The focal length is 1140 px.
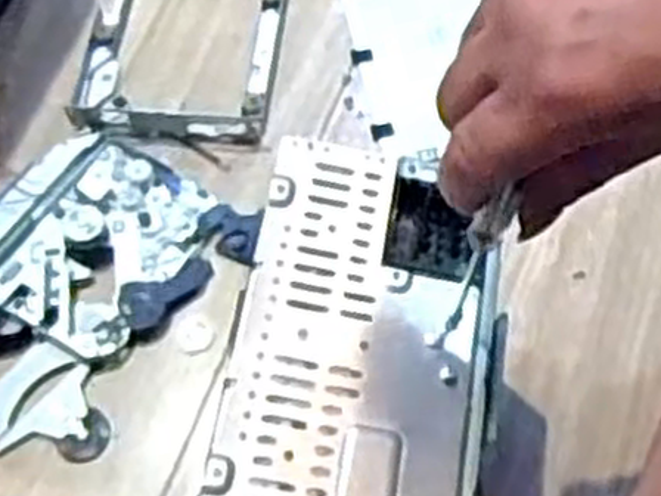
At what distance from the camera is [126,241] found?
0.707 metres

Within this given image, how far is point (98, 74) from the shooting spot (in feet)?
2.522

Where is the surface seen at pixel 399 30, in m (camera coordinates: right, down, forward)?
(0.047, -0.149, 0.771)

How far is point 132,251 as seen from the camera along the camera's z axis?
703 millimetres

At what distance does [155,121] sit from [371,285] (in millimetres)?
300

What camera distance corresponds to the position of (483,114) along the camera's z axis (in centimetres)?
33.8

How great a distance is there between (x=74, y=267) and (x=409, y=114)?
230 millimetres

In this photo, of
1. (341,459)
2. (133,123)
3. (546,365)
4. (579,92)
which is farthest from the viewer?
(133,123)

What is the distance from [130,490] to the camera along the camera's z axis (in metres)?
0.663

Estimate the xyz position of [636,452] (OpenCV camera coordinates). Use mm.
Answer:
(170, 113, 642)

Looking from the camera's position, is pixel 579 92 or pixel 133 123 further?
pixel 133 123

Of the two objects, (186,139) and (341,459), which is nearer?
(341,459)

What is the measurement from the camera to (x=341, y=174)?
1.640ft

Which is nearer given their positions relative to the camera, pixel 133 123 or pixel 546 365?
pixel 546 365

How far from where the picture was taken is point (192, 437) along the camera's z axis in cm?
67.5

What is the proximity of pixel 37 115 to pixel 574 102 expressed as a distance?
51.5cm

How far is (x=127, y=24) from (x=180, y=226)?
16.5 centimetres

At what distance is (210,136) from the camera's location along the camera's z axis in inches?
29.17

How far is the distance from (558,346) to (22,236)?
32.7cm

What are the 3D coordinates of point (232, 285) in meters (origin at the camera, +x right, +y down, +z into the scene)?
(-0.059, 0.022, 0.695)

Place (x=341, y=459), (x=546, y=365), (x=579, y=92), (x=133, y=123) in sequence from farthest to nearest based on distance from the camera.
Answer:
(x=133, y=123), (x=546, y=365), (x=341, y=459), (x=579, y=92)

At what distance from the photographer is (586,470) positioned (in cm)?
63.8

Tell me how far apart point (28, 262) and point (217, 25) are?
8.16 inches
